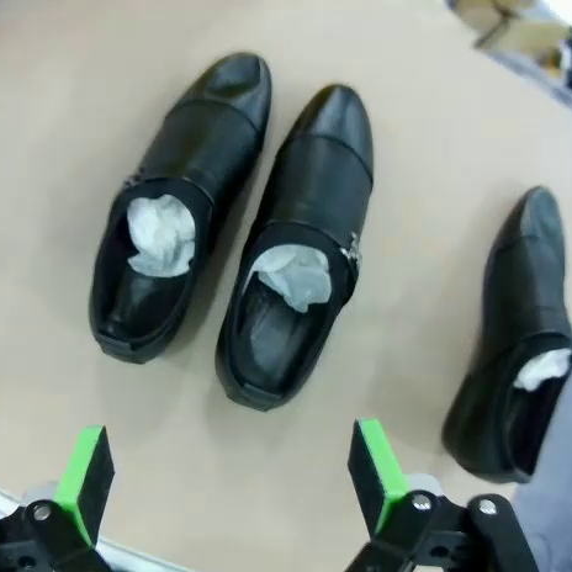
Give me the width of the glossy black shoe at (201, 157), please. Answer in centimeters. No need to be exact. About 7 cm
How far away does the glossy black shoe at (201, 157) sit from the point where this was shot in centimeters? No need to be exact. About 30 cm
